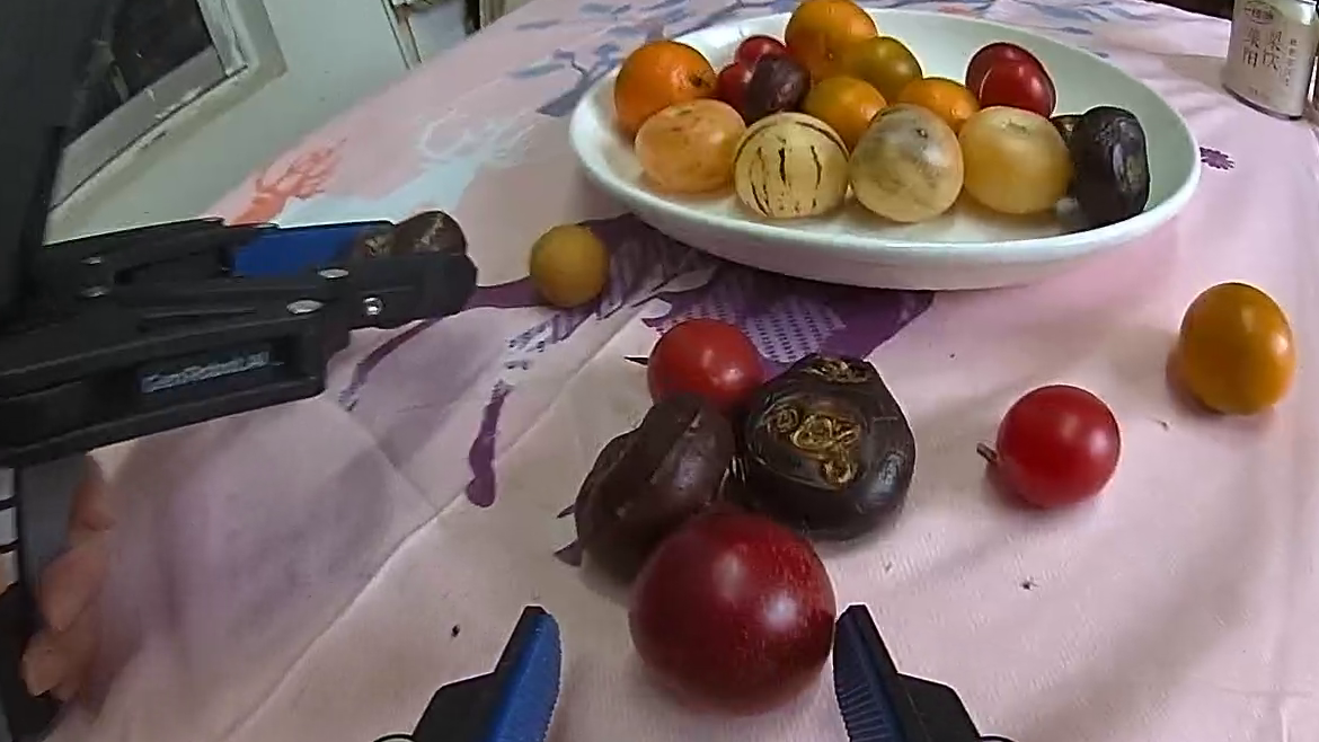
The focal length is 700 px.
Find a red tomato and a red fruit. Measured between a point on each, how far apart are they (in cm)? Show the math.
Red tomato: at (1054, 450), depth ≈ 14.0 cm
Red fruit: at (735, 608), depth ≈ 11.5 cm
Offset in the image plane ≈ 7.7 cm
Depth offset = 14.0 − 11.5 = 2.5 cm
Total distance = √(offset in the image plane² + depth offset²) = √(7.7² + 2.5²) = 8.1 cm
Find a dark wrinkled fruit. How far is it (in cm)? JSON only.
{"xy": [829, 440], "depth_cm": 15.0}
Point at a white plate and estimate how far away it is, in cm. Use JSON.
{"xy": [966, 247], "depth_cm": 16.3}
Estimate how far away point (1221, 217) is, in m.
0.22
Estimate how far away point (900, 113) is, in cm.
19.8
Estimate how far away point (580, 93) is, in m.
0.37
